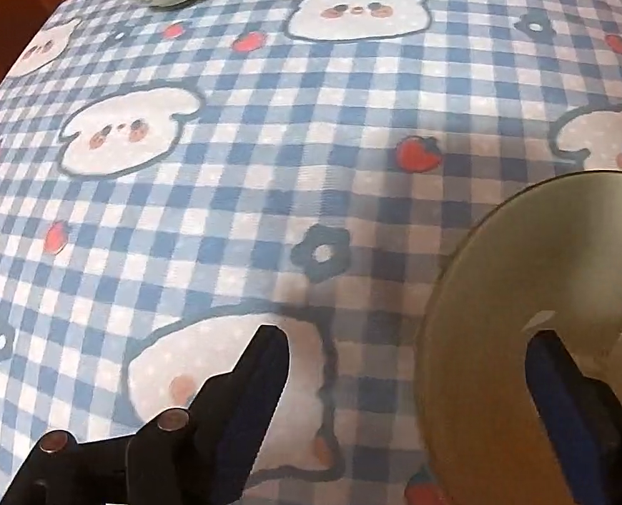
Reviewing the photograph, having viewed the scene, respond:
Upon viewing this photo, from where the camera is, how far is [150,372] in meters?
0.197

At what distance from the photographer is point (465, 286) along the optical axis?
0.113m

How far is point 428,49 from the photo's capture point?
9.84 inches

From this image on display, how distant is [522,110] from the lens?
217mm

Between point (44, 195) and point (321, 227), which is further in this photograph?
point (44, 195)

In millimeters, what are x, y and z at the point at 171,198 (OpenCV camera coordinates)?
(-79, -29, 237)

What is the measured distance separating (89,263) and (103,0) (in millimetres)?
317

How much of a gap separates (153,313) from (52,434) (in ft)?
0.432

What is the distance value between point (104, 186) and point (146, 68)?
0.105m

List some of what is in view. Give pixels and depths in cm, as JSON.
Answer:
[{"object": "olive-green plate", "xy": [600, 293], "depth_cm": 13.1}]

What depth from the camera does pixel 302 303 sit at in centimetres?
19.7

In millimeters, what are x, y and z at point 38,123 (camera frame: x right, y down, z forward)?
(-230, -96, 301)

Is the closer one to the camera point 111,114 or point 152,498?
point 152,498

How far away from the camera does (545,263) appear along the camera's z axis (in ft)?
0.415

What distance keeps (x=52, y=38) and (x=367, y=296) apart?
42.3 cm

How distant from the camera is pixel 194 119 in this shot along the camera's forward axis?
0.259 metres

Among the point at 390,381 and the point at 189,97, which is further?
the point at 189,97

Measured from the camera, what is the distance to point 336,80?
25.1 cm
